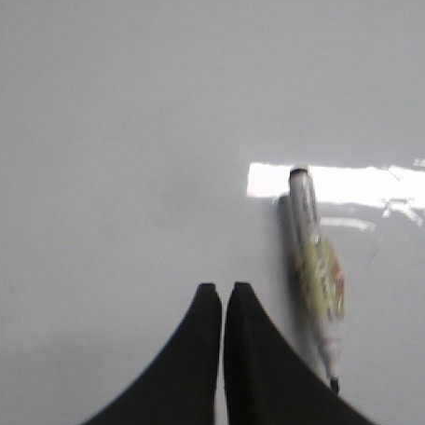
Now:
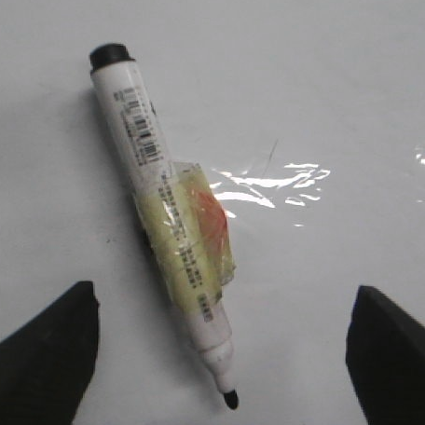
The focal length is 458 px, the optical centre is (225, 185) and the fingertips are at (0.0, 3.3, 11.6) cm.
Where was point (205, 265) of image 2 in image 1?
[333, 291]
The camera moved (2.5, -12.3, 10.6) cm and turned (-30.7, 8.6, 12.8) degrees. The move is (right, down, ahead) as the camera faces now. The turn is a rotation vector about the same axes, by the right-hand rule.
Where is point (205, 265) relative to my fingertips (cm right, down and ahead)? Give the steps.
Same point in image 1: (333, 291)
Lens distortion: small
Corrected for the turn = (333, 291) rotated by (30.7, -8.6, -12.8) degrees = (256, 22)
Shift in y = 22 - 265 = -243 px
Pixels from centre = 22 - 185 = -163 px
Depth = (focal length * move down - pixels from centre * move ahead) / shift = (458 * (-12.3) - (-163) * 10.6) / (-243) = (-5633.4 - (-1727.8)) / (-243) = -3905.6 / (-243) = 16.1 cm
Right of the camera = (x - centre x) * depth / focal length = (205 - 225) * 16.1 / 458 = -0.7 cm
Down from the camera = (y - centre y) * depth / focal length = (265 - 185) * 16.1 / 458 = 2.8 cm
Offset = (right, down, depth) - fingertips = (-0.7, 2.8, 16.1) - (0.0, 3.3, 11.6) = (-0.7, -0.5, 4.5) cm
Would the fingertips close on that exact spot? no
